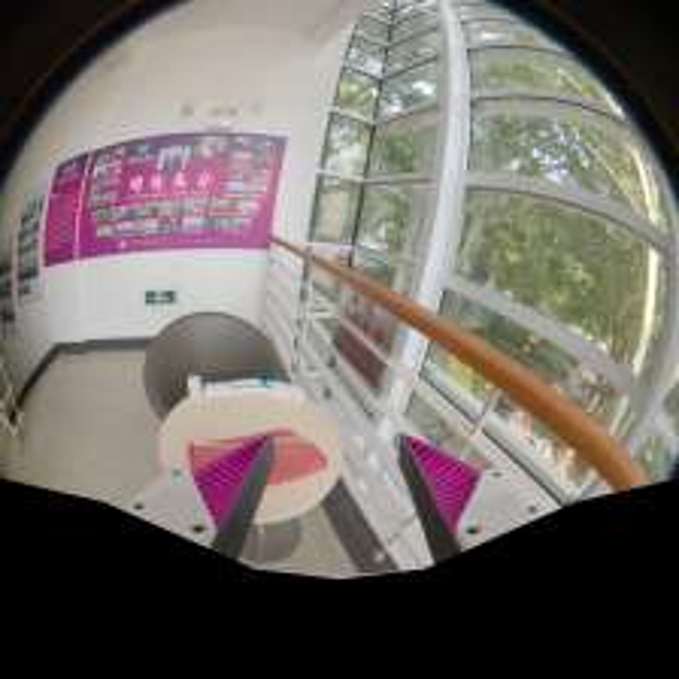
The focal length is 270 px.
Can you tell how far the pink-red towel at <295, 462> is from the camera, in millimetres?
Estimated at 681 mm.
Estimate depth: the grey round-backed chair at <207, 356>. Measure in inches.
I'd say 56.9 in.
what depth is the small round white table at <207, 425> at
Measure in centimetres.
I'd say 75.1 cm.
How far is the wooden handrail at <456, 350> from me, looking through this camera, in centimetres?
55.8 cm.
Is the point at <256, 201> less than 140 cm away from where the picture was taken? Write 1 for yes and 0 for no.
0
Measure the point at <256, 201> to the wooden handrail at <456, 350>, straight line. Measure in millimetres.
Somewhere around 2376 mm.
